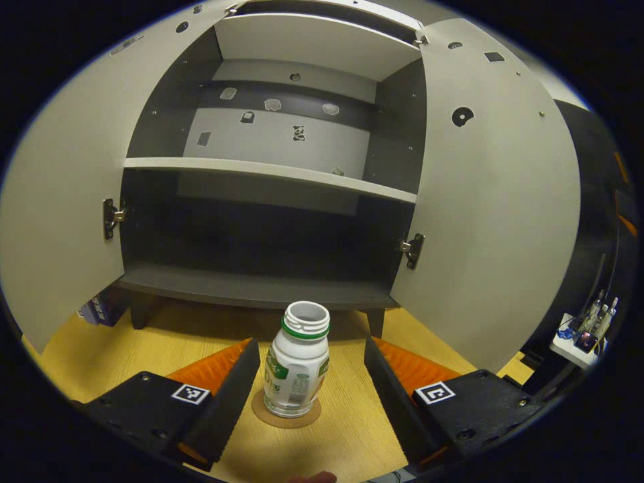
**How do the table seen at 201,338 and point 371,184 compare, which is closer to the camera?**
Between the table seen at 201,338 and point 371,184, the one more in the foreground is point 371,184.

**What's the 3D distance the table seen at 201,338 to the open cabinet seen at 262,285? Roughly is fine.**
As the crow flies, the table seen at 201,338 to the open cabinet seen at 262,285 is 17 centimetres.

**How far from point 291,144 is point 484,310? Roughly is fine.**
A string stretched from point 484,310 to point 291,144 would measure 53 centimetres.

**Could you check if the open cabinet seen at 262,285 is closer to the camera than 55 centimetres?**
yep

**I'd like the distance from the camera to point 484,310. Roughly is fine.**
From where the picture was taken, point 484,310 is about 18 centimetres away.

